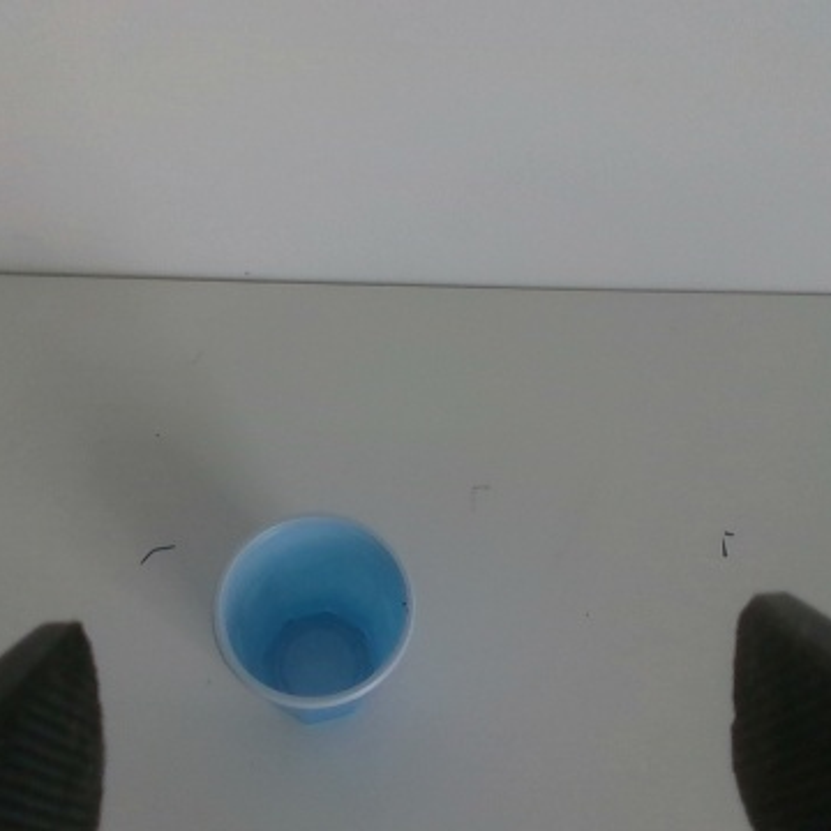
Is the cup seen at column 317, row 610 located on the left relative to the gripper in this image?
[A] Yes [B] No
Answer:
A
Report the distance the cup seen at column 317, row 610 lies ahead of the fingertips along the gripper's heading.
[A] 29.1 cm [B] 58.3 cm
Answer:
A
